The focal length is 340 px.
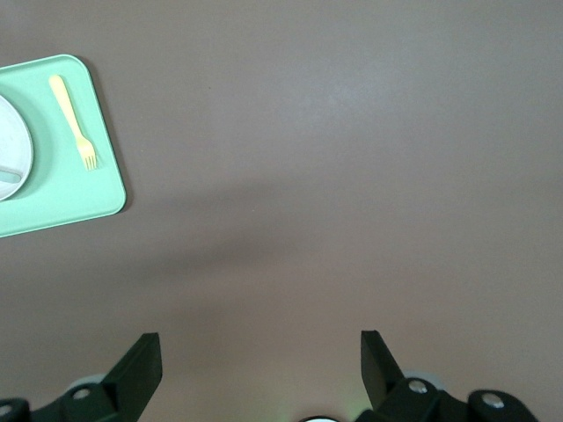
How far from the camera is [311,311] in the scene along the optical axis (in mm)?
634

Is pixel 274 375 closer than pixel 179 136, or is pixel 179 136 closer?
pixel 179 136

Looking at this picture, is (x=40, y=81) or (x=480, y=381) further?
(x=480, y=381)

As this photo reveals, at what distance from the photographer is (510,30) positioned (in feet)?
1.74

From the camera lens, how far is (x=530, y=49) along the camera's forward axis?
0.54m

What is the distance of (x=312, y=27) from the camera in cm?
53.2

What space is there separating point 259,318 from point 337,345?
15.8cm

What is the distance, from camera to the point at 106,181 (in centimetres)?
58.1

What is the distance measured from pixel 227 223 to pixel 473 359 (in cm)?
53.8

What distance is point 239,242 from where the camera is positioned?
0.61 m

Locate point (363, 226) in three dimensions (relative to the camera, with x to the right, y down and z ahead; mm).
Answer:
(140, 25, 598)

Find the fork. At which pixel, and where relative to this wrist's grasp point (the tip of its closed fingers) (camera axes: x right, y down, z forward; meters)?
(69, 109), offset (-0.342, -0.229, 0.391)

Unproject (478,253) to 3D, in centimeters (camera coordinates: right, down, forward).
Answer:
(35.0, 7.4, 60.7)

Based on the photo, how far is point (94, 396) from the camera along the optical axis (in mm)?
102

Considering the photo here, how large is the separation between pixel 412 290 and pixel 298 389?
29.5 centimetres

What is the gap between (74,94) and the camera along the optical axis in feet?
1.81

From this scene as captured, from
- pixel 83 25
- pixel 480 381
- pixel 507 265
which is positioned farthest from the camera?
pixel 480 381

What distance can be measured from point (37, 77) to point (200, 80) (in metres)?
0.26
